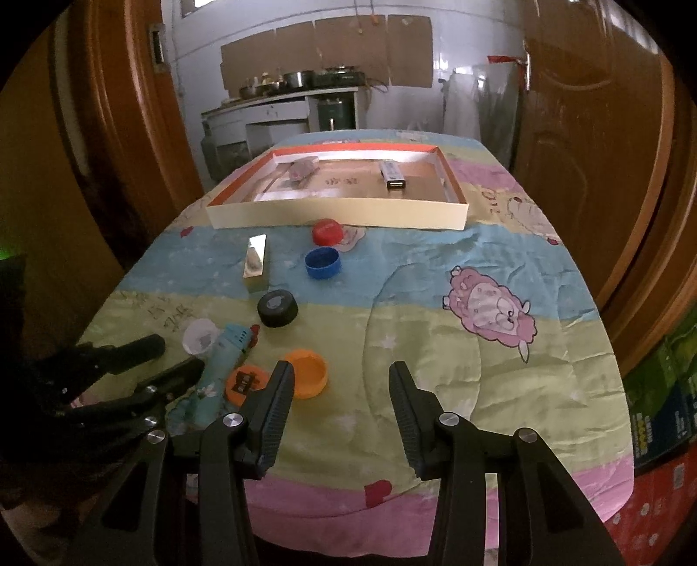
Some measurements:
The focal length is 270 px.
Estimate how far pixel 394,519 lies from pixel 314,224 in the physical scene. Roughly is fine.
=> around 27 cm
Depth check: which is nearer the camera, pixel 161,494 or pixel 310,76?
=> pixel 161,494
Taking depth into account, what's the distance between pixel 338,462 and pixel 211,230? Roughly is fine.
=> around 30 cm
